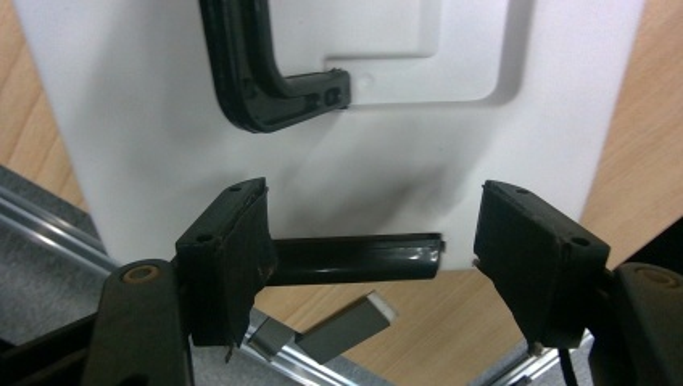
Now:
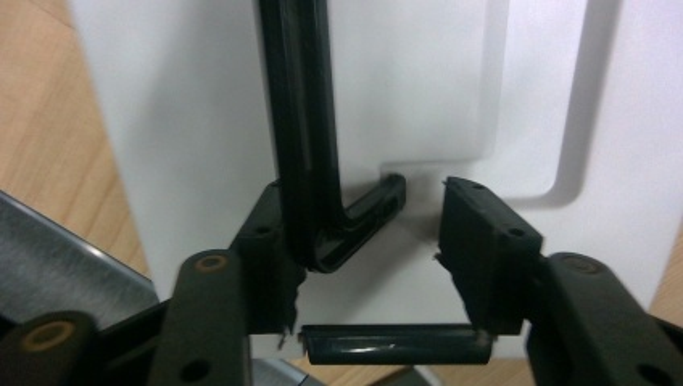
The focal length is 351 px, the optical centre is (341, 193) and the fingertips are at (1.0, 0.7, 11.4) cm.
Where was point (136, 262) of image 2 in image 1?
[68, 192]
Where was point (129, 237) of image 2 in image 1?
[59, 161]
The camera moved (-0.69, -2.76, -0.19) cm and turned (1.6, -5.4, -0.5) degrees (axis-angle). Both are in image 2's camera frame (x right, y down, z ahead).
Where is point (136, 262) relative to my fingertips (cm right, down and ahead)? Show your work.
Match in image 1: (68, 192)
Lens distortion: small
Corrected for the turn = (68, 192) rotated by (-1.6, 5.4, 0.5) degrees = (118, 199)
Shift in y = 199 - 262 = -63 px
Pixels from centre = 199 - 193 = 6 px
Depth = (focal length * move down - pixels from centre * move ahead) / shift = (351 * (-2.76) - 6 * (-0.19)) / (-63) = (-968.76 - (-1.14)) / (-63) = -967.62 / (-63) = 15.4 cm
Right of the camera = (x - centre x) * depth / focal length = (136 - 341) * 15.4 / 351 = -9.0 cm
Down from the camera = (y - centre y) * depth / focal length = (262 - 193) * 15.4 / 351 = 3.0 cm
From the fingertips = (right, down, depth) - fingertips = (-9.0, 3.0, 15.4) - (1.0, 0.7, 11.4) = (-10.0, 2.3, 4.0) cm
Would closing now pinch that exact spot? no
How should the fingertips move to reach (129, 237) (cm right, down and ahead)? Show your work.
Match in image 1: (59, 161)
Lens distortion: small
Corrected for the turn = (59, 161) rotated by (-1.6, 5.4, 0.5) degrees = (110, 171)
Shift in y = 171 - 237 = -66 px
Pixels from centre = 171 - 193 = -22 px
Depth = (focal length * move down - pixels from centre * move ahead) / shift = (351 * (-2.76) - (-22) * (-0.19)) / (-66) = (-968.76 - 4.18) / (-66) = -972.94 / (-66) = 14.7 cm
Right of the camera = (x - centre x) * depth / focal length = (129 - 341) * 14.7 / 351 = -8.9 cm
Down from the camera = (y - centre y) * depth / focal length = (237 - 193) * 14.7 / 351 = 1.8 cm
From the fingertips = (right, down, depth) - fingertips = (-8.9, 1.8, 14.7) - (1.0, 0.7, 11.4) = (-9.9, 1.1, 3.3) cm
Would closing now pinch that exact spot? no
